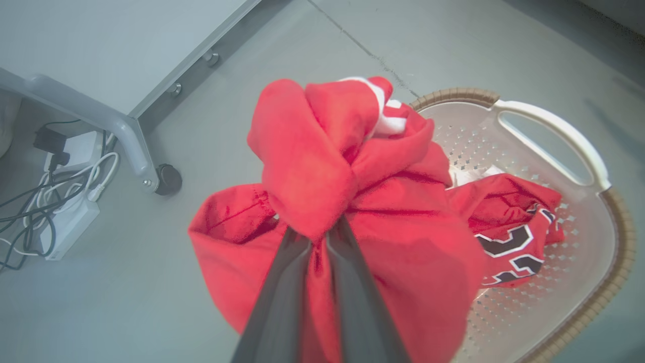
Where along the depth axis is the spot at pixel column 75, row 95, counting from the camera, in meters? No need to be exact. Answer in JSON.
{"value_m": 0.42}
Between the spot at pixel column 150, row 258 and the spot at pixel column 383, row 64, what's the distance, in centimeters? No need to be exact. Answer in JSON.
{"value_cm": 60}
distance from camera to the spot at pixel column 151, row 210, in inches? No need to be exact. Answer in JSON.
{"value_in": 21}
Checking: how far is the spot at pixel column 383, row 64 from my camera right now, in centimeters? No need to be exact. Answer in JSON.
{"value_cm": 44}
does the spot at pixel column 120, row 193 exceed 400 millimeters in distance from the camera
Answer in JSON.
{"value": true}
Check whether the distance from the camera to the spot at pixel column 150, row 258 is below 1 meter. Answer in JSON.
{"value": true}
